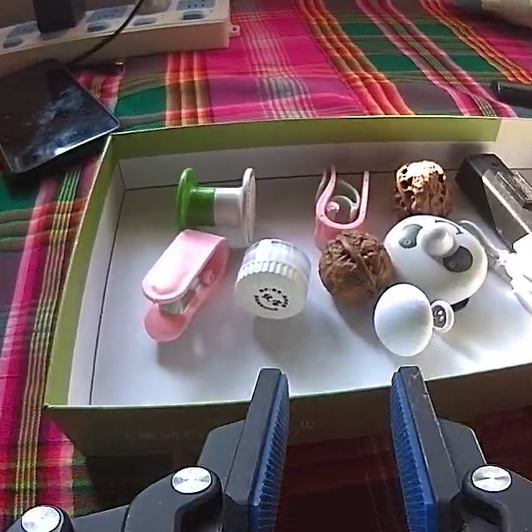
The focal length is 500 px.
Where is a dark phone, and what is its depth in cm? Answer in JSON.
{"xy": [45, 121], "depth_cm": 27.9}
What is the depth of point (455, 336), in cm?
19.8
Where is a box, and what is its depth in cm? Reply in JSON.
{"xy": [213, 364], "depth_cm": 18.0}
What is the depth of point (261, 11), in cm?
45.7
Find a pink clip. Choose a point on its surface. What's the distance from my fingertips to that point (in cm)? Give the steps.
Where the fingertips would meet: pixel (337, 386), depth ≈ 13.1 cm
Pink clip: pixel (185, 272), depth ≈ 17.9 cm
Ahead = object depth - fingertip depth = 17.9 - 13.1 = 4.8 cm
Right of the fingertips ≈ -5.6 cm
Down from the fingertips ≈ -2.9 cm
Distance = √(ahead² + right² + down²) = √(4.8² + (-5.6)² + (-2.9)²) = 7.9 cm
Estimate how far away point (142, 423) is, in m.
0.13
